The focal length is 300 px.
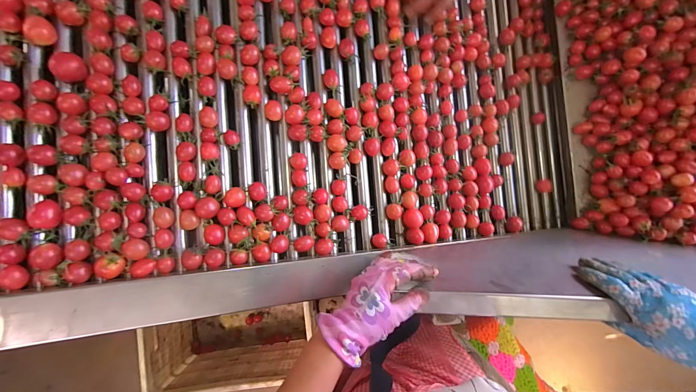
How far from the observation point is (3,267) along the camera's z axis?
344 millimetres

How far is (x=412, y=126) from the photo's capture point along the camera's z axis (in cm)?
54.9

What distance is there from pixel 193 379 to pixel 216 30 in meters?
1.00

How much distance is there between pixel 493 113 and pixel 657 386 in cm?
133.0

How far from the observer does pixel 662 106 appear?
526mm

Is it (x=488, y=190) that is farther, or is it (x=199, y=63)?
(x=488, y=190)

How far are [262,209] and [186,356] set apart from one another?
938 millimetres

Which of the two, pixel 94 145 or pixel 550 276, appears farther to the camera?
pixel 550 276

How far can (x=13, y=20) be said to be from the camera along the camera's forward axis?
1.183ft

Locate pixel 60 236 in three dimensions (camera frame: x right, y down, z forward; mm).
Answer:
(-360, 51, 374)

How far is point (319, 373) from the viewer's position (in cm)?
31.9

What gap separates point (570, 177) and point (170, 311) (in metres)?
0.75

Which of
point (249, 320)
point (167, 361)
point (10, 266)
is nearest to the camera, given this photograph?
point (10, 266)

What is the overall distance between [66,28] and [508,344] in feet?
3.13

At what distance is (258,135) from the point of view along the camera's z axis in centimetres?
46.7

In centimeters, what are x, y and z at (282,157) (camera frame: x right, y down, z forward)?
(-10.5, -6.2, 48.0)

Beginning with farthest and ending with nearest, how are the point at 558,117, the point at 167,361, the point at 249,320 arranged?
the point at 249,320, the point at 167,361, the point at 558,117

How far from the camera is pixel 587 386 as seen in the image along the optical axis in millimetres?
1140

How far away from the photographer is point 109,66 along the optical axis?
39.6cm

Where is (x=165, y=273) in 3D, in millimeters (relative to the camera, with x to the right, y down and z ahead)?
(-246, 105, 403)

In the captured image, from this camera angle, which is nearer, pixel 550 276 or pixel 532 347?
pixel 550 276

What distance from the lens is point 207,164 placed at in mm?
434

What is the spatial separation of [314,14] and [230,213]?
343mm
